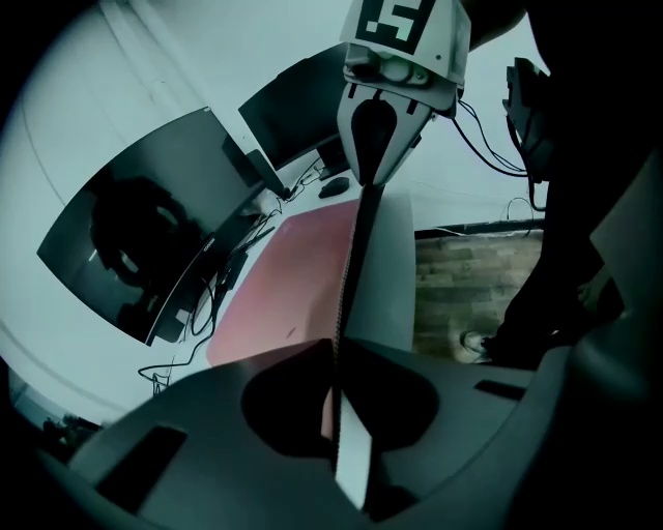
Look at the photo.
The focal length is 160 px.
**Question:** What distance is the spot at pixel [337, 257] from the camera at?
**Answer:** 26.9 centimetres

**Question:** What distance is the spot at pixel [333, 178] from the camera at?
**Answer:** 53.7 centimetres

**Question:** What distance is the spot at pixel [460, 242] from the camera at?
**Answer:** 94.5 centimetres

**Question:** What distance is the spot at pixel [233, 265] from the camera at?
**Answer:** 40.1 centimetres

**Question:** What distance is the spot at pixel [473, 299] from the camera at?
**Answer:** 72.4 centimetres

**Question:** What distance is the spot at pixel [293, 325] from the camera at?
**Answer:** 22.3 centimetres

